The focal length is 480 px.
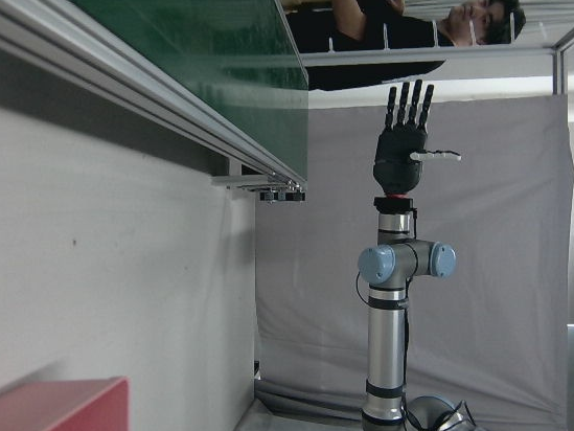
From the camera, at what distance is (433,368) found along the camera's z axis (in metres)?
1.454

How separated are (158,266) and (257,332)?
796 mm

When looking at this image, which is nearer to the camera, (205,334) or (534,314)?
(205,334)

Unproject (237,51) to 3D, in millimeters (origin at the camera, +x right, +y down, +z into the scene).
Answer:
(-56, -188, 551)

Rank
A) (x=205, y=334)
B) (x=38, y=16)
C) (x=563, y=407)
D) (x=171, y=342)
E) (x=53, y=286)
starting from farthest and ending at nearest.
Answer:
(x=563, y=407), (x=205, y=334), (x=171, y=342), (x=53, y=286), (x=38, y=16)

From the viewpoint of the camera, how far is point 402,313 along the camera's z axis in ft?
3.299

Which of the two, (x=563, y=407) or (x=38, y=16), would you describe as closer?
(x=38, y=16)

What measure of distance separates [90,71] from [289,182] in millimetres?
783

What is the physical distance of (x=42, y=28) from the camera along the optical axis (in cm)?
22.0

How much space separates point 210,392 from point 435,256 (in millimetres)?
586

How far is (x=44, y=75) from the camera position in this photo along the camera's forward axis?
1.710ft

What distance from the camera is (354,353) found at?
1.486 metres

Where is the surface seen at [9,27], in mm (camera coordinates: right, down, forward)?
(-125, -85, 217)

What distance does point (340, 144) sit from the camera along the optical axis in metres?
1.505

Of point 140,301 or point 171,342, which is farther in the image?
point 171,342

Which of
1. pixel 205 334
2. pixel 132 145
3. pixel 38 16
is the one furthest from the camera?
pixel 205 334

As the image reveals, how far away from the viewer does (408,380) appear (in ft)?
4.804

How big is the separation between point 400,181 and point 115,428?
810 millimetres

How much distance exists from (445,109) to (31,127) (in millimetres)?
1244

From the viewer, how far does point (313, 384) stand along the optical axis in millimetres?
1522

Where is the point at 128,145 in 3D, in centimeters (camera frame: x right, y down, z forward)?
(-23.3, -10.2, 70.9)

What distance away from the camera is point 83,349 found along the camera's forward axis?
0.602 metres

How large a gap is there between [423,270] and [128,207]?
2.091 ft
